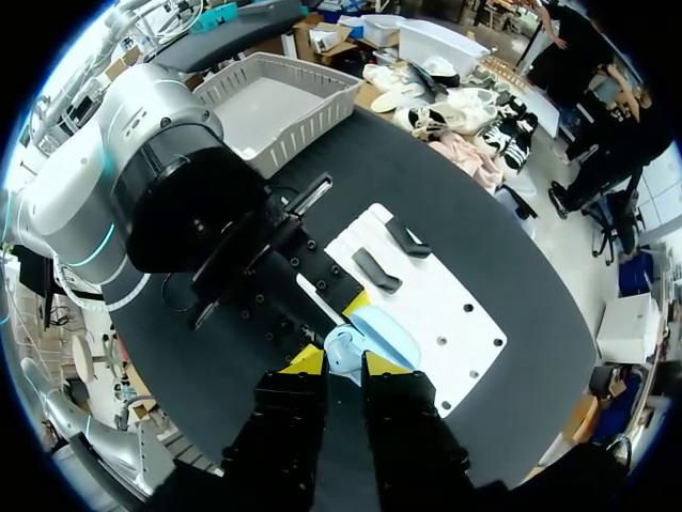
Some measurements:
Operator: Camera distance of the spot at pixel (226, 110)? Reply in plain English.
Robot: 16.0 inches.
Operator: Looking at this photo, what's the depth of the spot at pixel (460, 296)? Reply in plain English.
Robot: About 11.1 inches from the camera.
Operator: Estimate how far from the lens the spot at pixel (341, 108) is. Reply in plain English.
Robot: Somewhere near 13.3 inches.
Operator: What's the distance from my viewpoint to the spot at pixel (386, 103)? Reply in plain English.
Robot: I'd say 26.4 inches.
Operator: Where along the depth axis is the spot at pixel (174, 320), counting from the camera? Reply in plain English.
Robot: The spot at pixel (174, 320) sits about 11.5 inches away.
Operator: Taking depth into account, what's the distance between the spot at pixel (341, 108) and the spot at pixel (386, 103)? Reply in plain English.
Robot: roughly 18.6 inches
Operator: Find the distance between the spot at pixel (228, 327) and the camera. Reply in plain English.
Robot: Roughly 11.3 inches from the viewpoint.
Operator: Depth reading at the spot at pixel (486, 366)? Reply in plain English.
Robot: 10.0 inches.
